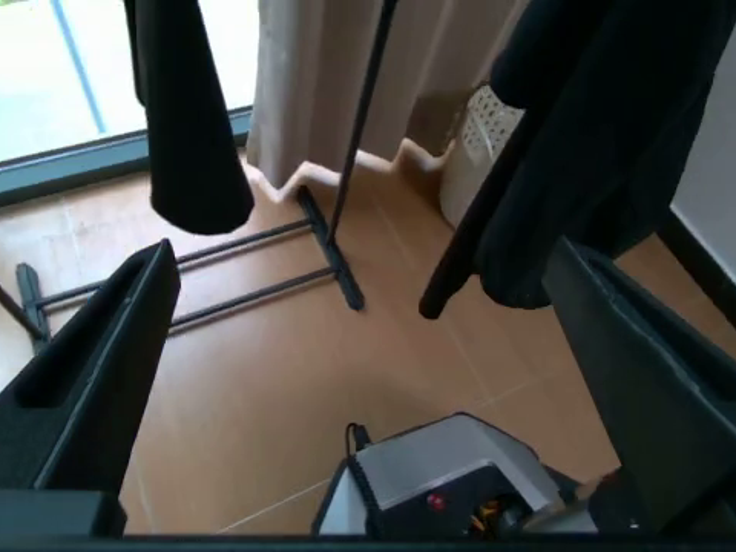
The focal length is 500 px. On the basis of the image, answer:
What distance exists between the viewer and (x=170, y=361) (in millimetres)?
1096

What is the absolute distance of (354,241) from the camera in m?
1.353

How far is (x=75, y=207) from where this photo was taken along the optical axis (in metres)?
1.187

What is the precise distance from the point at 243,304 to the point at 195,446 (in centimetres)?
34.1

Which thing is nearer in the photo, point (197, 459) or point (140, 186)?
point (197, 459)

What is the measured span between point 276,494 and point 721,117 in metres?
1.500

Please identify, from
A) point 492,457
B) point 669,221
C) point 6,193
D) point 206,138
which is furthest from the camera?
point 669,221

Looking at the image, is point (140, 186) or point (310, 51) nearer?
point (310, 51)

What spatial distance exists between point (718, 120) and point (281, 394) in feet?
4.512

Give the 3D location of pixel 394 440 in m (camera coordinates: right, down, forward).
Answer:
(0.044, 0.287, 0.884)

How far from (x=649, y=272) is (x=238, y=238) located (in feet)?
3.998

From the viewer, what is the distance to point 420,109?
1407mm

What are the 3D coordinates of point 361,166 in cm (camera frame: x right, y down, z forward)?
(-2.5, -32.3, 147.5)

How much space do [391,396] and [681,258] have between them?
1.069 metres

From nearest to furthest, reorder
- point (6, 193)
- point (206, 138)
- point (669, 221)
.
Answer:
point (206, 138), point (6, 193), point (669, 221)

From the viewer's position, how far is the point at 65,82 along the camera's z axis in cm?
117.6

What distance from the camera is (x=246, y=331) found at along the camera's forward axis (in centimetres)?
116.6

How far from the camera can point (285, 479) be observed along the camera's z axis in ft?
3.421

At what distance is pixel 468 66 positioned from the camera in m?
1.299

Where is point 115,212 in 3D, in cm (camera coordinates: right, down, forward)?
(-63.4, -16.1, 120.7)

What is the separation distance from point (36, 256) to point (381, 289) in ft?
2.738

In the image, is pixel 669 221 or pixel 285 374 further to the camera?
pixel 669 221

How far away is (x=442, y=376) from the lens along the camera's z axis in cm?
124.1
